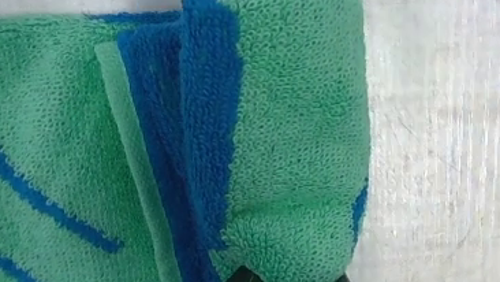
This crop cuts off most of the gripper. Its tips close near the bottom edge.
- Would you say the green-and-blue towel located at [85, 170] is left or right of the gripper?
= left
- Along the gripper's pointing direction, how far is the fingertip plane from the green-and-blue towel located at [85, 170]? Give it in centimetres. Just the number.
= 1.9
